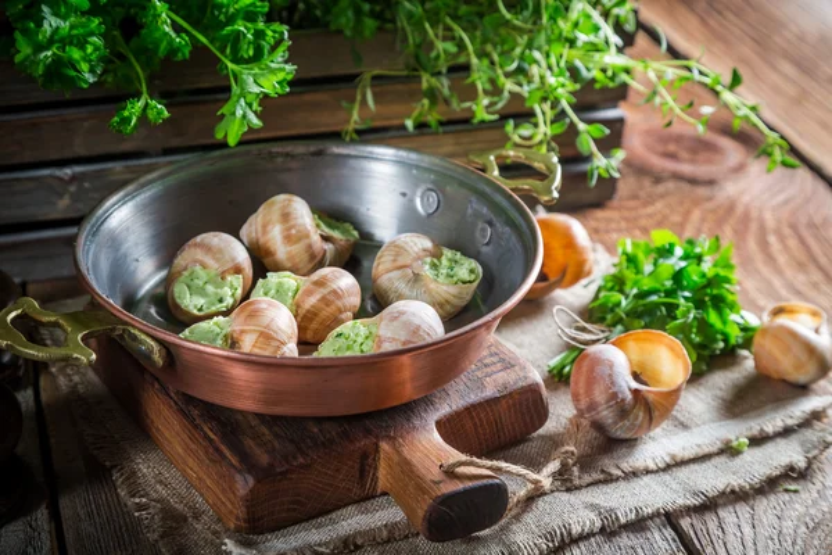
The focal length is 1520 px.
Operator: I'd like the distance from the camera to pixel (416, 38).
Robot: Depth: 58.8 centimetres.
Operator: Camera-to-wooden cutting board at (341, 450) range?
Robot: That's 47.3 centimetres.
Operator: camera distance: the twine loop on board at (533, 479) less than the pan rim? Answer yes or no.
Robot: Yes
